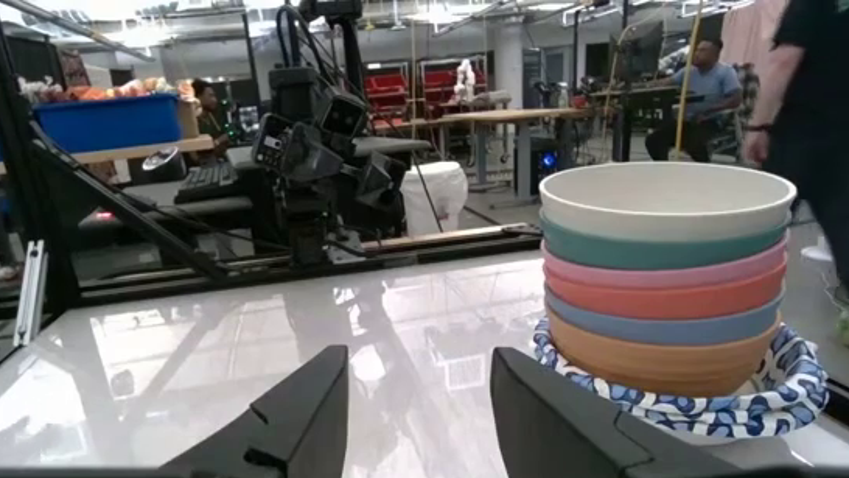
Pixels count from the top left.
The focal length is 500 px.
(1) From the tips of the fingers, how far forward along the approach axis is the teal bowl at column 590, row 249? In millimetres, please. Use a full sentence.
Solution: To be level with the teal bowl at column 590, row 249, the gripper must still advance 212mm.
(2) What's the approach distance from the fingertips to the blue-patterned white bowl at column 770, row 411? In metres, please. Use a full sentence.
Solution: The gripper's remaining advance to be level with the blue-patterned white bowl at column 770, row 411 is 0.162m.
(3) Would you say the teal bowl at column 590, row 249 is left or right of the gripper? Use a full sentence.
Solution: Relative to my fingers, the teal bowl at column 590, row 249 is on my right.
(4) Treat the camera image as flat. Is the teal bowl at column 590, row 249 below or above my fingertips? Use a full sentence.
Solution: The teal bowl at column 590, row 249 appears above the fingertips in the camera image.
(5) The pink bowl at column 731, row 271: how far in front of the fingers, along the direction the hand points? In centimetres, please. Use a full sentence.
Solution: The along-axis distance from the fingertips to the pink bowl at column 731, row 271 works out to 18.2cm.
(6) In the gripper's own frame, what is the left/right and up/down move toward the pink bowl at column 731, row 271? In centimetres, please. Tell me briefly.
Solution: Move 20.1cm to the right and 4.1cm down.
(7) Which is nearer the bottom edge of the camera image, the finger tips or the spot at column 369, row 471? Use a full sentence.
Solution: The spot at column 369, row 471 is closer to the bottom edge than the finger tips.
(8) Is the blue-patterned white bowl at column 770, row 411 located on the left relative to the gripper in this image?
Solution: No.
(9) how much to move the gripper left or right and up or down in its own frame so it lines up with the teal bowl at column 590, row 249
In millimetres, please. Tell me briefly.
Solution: You'd move 129mm to the right and 36mm down.
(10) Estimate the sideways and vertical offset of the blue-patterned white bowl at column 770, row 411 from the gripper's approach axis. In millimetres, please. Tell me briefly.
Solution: Move 233mm to the right and 124mm down.
